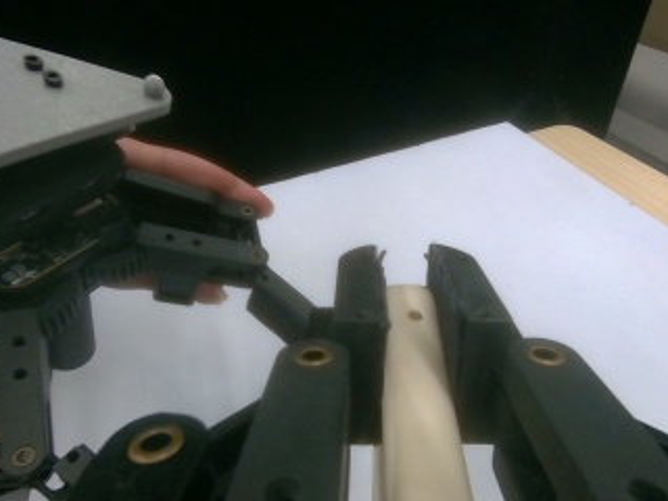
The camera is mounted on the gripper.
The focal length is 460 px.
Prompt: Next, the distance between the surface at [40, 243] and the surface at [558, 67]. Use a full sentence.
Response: The surface at [558, 67] lies at a distance from the surface at [40, 243] of about 59.7 inches.

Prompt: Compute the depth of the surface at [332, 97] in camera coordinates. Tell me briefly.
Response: The scene depth at the surface at [332, 97] is 38.0 inches.

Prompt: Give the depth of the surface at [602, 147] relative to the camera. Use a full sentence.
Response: From the viewpoint of this photo, the surface at [602, 147] is 20.5 inches away.

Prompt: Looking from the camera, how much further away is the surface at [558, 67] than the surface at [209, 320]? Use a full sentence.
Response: The surface at [558, 67] is farther from the camera than the surface at [209, 320] by 38.5 inches.

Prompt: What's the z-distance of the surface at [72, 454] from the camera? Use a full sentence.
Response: Seen from the camera, the surface at [72, 454] lies at a depth of 5.1 inches.

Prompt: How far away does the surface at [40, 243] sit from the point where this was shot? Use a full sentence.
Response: Seen from the camera, the surface at [40, 243] lies at a depth of 6.0 inches.

